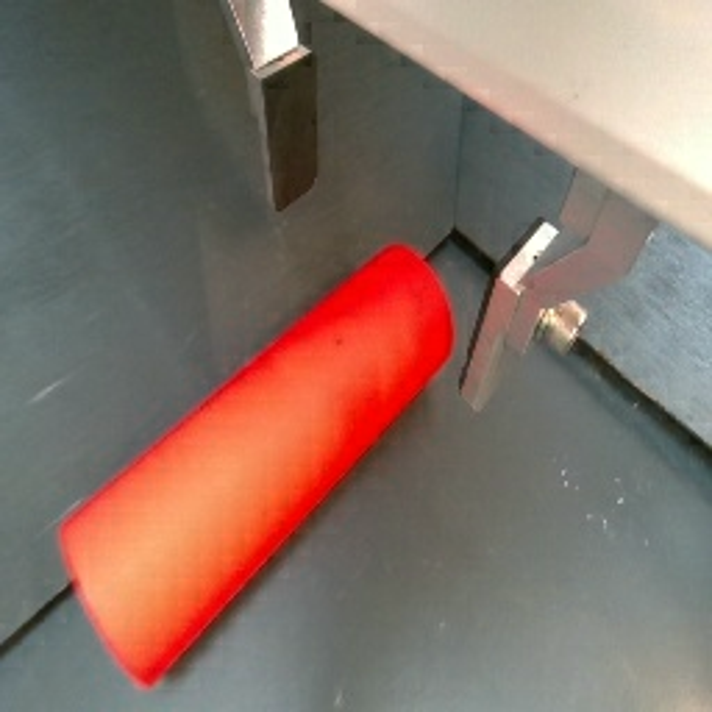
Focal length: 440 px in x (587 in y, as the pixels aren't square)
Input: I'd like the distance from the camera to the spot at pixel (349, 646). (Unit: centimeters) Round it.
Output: about 16 cm
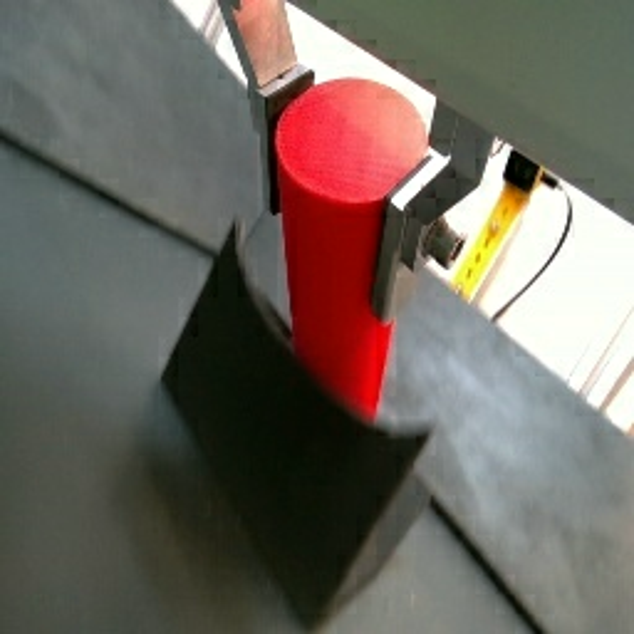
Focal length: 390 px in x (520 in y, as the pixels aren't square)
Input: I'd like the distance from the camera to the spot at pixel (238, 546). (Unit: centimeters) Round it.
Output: about 15 cm
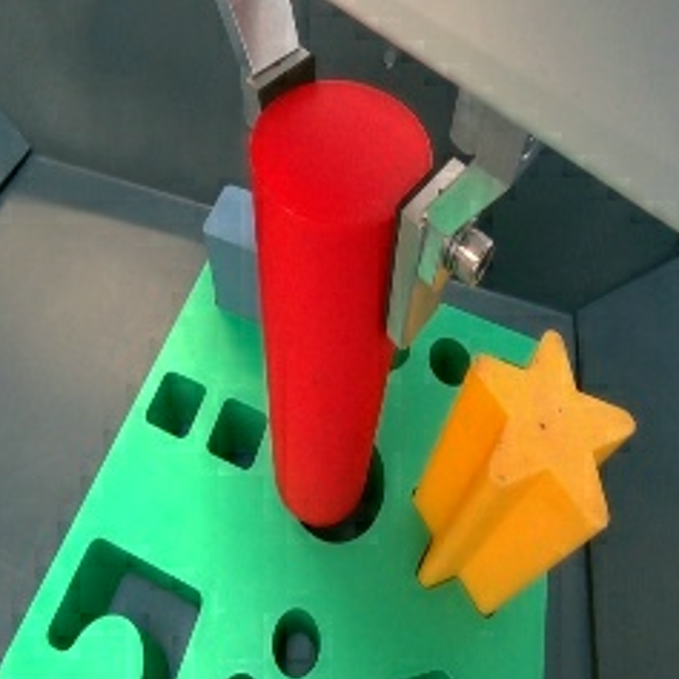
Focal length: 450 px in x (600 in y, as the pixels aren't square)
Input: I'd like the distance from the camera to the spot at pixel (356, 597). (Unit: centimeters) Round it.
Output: about 21 cm
